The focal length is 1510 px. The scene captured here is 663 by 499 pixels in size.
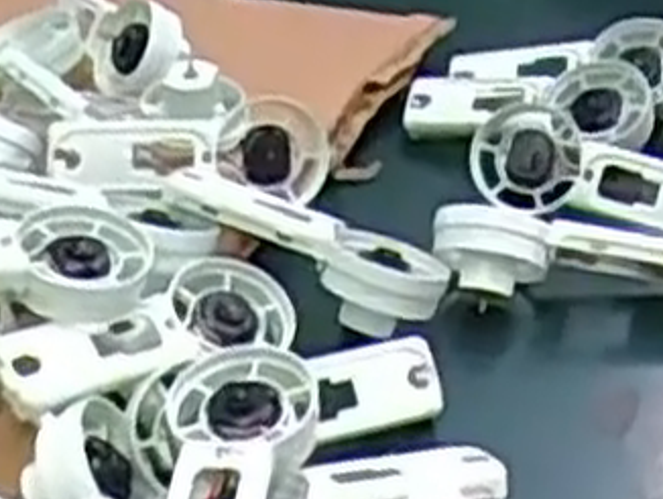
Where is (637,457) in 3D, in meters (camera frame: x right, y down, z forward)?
(0.089, 0.060, 0.439)

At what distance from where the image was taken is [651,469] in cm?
43.4

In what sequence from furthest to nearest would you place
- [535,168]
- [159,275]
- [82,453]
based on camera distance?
[535,168] > [159,275] > [82,453]

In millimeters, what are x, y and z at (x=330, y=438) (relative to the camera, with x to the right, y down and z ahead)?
(0, 54, 433)

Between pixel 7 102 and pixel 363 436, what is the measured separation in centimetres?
21.4

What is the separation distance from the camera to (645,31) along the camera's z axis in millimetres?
563

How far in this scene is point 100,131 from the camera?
19.19 inches

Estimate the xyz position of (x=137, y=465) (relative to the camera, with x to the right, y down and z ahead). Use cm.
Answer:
(-5.3, 5.8, 41.5)

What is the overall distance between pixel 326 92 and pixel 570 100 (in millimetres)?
145

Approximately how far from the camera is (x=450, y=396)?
1.478ft

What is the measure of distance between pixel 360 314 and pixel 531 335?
0.064m

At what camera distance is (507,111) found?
1.787 ft

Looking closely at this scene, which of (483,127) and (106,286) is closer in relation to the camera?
(106,286)

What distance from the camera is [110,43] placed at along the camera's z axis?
0.578 m

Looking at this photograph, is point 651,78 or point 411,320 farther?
point 651,78

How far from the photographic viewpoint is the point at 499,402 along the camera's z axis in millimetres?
456

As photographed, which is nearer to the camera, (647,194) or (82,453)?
(82,453)

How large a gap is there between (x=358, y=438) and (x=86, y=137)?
135mm

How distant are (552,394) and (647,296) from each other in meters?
0.051

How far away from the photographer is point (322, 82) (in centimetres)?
66.3

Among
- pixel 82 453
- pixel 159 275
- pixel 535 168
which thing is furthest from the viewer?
pixel 535 168

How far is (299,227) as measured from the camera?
473mm

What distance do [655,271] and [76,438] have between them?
0.634ft
